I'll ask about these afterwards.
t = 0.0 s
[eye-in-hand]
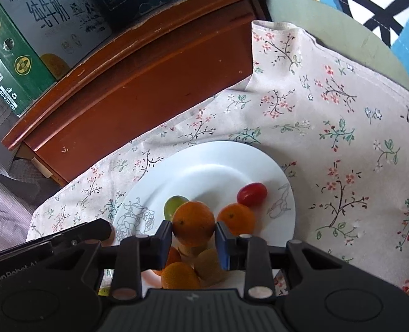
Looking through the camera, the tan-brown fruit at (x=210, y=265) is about 6.5 inches away.
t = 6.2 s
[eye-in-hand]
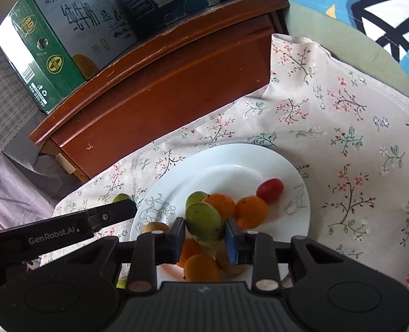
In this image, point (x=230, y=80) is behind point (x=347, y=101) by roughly 5.0 inches.
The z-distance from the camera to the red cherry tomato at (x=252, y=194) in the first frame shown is 7.7 inches.
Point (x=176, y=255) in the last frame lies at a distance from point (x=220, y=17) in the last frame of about 11.0 inches.
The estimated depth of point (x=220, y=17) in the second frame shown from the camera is 9.3 inches.
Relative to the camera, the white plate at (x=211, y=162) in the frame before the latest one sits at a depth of 10.4 inches.
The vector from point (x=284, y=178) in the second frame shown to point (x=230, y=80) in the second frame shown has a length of 7.3 inches.
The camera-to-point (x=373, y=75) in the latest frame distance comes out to 5.5 inches.
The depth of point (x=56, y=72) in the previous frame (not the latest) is 10.0 inches.
